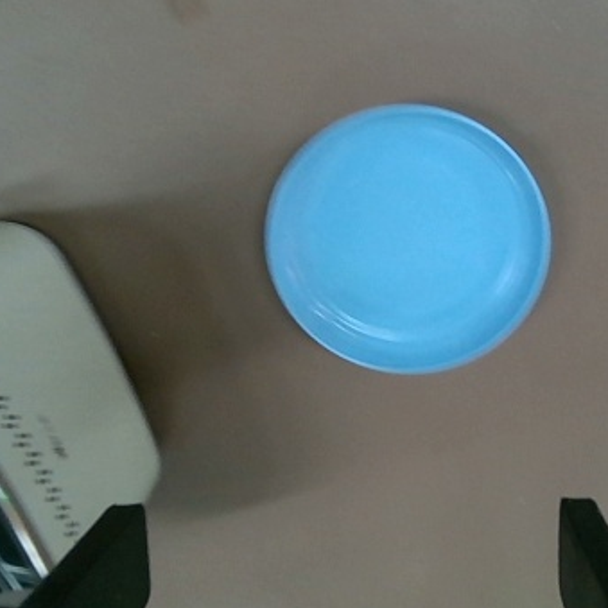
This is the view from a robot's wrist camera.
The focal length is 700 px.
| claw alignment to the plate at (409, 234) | 2 cm to the right / 4 cm up |
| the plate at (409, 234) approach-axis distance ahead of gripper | 35 cm |
